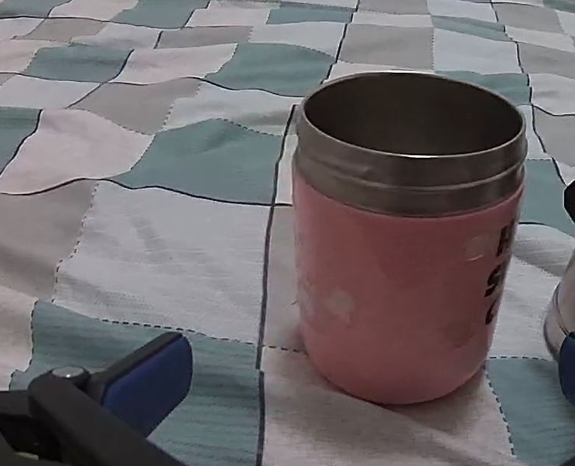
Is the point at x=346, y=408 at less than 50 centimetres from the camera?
Yes.
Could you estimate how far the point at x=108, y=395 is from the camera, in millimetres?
About 108 millimetres.
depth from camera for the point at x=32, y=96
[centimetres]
About 46.9 centimetres.
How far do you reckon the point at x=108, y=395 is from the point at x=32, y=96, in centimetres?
About 43.5 centimetres.
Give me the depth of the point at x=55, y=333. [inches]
About 9.2 inches.
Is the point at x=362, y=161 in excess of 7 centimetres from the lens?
Yes.
